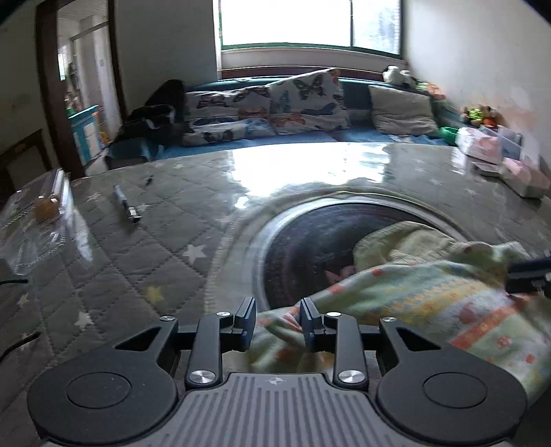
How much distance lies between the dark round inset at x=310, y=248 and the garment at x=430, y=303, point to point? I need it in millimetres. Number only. 126
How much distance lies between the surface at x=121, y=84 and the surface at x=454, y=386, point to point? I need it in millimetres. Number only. 2356
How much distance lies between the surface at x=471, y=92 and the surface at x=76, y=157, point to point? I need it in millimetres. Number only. 3839
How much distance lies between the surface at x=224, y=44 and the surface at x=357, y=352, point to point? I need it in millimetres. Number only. 2909
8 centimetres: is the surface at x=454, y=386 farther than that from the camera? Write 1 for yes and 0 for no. 0
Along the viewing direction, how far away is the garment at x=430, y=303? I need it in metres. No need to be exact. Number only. 0.16
